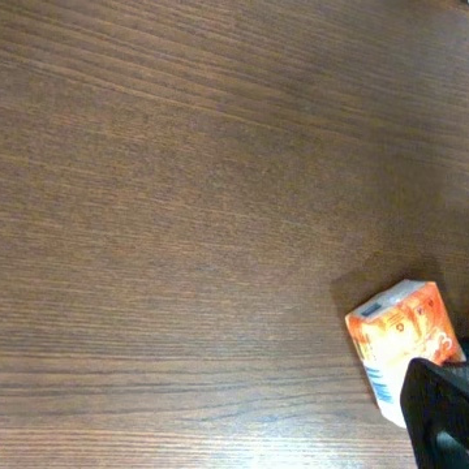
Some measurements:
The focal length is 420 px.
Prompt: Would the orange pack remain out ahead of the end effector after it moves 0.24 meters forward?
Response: No.

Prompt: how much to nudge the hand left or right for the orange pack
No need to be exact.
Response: 0.12 meters to the right.

